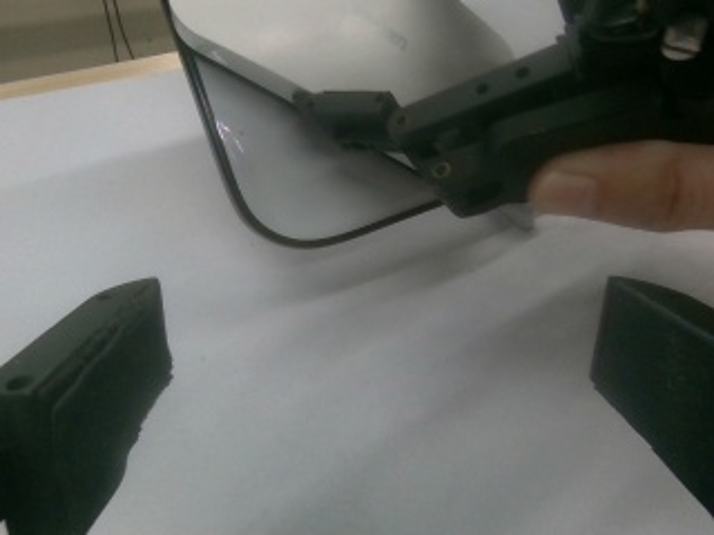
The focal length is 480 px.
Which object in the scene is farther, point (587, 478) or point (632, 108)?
point (587, 478)

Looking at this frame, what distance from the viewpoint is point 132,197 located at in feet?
0.813

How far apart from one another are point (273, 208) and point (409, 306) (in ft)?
0.226

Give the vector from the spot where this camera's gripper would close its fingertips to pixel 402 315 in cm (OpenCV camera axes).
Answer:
(1.4, 1.3, 8.5)

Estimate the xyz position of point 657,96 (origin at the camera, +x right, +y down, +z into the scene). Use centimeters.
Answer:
(6.6, -3.8, 11.0)

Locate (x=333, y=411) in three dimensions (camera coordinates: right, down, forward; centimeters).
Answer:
(-0.8, 5.0, 16.7)

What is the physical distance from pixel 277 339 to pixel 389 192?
0.245 ft

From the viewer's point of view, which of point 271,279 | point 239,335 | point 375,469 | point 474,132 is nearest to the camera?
point 474,132

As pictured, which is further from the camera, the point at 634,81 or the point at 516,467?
the point at 516,467

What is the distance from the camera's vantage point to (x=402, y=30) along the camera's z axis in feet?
0.618

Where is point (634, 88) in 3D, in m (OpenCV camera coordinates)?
(0.063, -0.041, 0.113)

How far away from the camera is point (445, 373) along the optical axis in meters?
0.180

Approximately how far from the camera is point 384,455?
0.514ft

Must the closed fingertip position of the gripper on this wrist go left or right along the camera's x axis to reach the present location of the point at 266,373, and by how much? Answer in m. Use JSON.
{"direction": "left", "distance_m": 0.038}

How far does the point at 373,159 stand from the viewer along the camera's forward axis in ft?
0.644

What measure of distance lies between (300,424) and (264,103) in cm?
11.7

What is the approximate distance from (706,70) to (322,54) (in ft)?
0.381

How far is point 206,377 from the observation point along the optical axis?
0.174 meters

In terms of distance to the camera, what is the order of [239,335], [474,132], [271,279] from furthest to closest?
[271,279], [239,335], [474,132]

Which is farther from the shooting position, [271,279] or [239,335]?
[271,279]

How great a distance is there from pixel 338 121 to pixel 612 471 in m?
0.141

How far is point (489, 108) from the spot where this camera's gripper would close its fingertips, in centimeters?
5.8

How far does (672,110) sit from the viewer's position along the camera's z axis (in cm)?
11.3

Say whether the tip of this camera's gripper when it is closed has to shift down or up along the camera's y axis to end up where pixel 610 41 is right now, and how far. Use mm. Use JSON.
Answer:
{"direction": "up", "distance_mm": 56}

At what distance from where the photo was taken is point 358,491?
0.487ft

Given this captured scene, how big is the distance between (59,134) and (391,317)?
24.2 centimetres

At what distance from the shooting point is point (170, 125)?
0.299 metres
